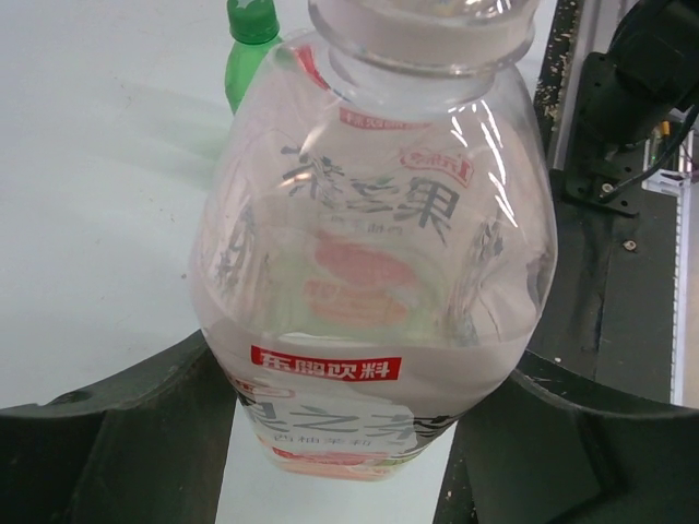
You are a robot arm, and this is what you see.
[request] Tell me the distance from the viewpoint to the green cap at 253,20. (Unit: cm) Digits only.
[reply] 26.2
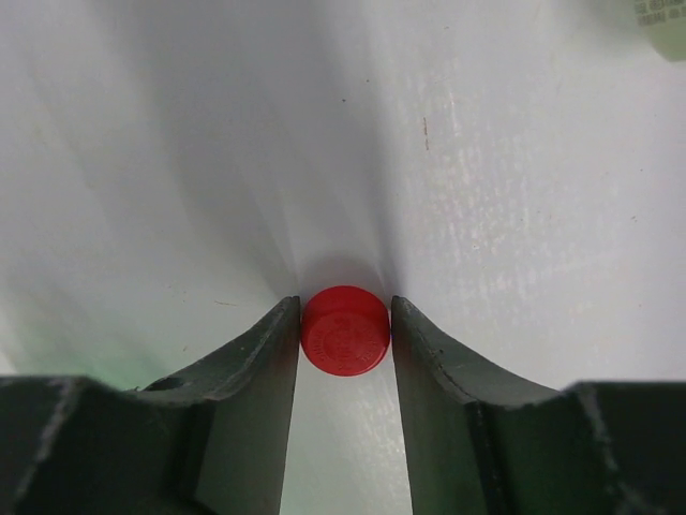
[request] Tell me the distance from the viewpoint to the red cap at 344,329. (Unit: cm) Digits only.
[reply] 14.2
